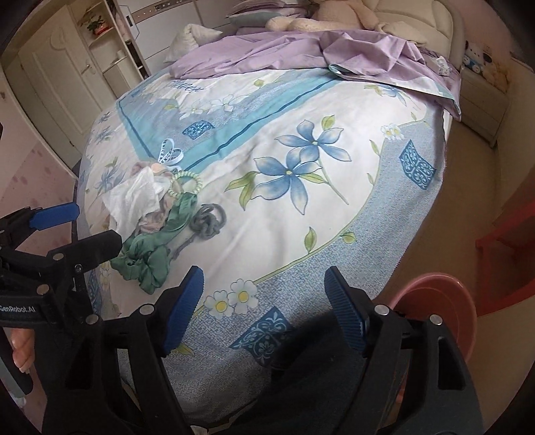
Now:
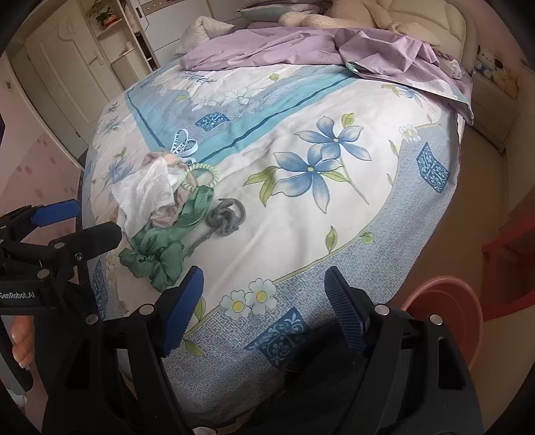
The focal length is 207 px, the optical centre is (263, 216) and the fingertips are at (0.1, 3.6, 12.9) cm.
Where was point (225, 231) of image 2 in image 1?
[207, 235]
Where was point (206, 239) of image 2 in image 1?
[189, 243]
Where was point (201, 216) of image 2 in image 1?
[185, 221]
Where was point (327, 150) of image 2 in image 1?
[305, 153]
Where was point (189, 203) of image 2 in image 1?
[174, 209]
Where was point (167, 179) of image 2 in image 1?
[152, 188]
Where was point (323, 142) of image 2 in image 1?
[302, 145]
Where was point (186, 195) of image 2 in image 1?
[171, 202]
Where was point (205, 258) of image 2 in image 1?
[190, 260]
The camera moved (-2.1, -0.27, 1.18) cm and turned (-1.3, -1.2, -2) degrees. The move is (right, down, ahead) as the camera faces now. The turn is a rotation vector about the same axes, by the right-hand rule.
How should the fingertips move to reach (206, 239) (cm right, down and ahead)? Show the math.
Match in image 1: (189, 243)
Lens distortion: too large to triangulate
Depth ≈ 25.4 cm
Right of the camera ≈ -7.2 cm
Down from the camera ≈ 3.0 cm
From the fingertips = (right, down, depth) - fingertips = (-7.2, 3.0, 25.4) - (0.1, 3.6, 12.9) = (-7.3, -0.6, 12.5) cm
If I closed now, would that point be between the fingertips? no
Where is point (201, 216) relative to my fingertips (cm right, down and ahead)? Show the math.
Match in image 1: (185, 221)
Lens distortion: too large to triangulate
Depth ≈ 26.5 cm
Right of the camera ≈ -8.2 cm
Down from the camera ≈ 0.0 cm
From the fingertips = (right, down, depth) - fingertips = (-8.2, 0.0, 26.5) - (0.1, 3.6, 12.9) = (-8.3, -3.6, 13.6) cm
If I closed now, would that point be between the fingertips? no
